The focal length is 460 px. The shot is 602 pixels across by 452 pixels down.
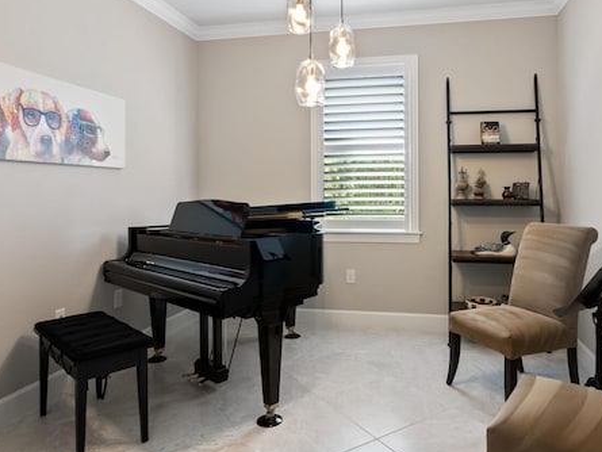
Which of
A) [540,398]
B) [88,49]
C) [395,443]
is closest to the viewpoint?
[540,398]

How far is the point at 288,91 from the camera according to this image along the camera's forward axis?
13.2 ft

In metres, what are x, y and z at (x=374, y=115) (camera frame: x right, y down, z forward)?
(0.64, -0.96, 3.88)

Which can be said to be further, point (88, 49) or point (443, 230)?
point (443, 230)

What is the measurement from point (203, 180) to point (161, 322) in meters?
1.48

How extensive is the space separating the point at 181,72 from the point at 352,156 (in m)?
1.67

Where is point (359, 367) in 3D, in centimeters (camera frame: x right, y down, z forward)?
(40, 93, 311)

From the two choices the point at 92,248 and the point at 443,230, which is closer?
the point at 92,248

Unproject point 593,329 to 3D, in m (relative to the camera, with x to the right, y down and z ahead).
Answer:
(1.90, 0.67, 2.90)

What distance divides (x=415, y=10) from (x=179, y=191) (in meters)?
2.52

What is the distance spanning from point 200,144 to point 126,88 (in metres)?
1.06

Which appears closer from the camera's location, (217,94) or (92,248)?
(92,248)

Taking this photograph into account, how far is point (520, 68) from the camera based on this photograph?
11.4ft

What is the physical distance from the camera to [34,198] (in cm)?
266

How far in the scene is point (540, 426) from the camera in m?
1.41

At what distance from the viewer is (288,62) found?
401 centimetres

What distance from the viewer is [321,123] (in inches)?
157

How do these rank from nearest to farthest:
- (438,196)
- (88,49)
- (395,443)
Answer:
(395,443)
(88,49)
(438,196)

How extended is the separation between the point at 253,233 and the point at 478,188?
77.5 inches

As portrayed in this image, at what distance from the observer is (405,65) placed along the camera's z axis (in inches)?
147

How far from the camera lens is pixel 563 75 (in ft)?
10.6

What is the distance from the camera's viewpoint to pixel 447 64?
363 cm

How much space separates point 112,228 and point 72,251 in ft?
1.23
